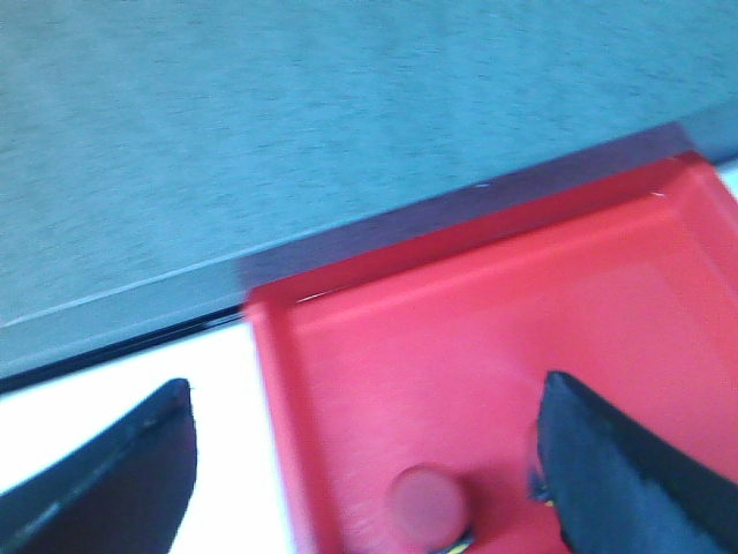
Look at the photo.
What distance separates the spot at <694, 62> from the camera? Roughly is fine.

0.35 m

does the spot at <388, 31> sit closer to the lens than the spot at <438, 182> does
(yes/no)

no

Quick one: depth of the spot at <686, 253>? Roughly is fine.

0.39 m

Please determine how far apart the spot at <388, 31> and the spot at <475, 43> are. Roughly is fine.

0.06 m

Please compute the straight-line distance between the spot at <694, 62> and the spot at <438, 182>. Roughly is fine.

0.18 m

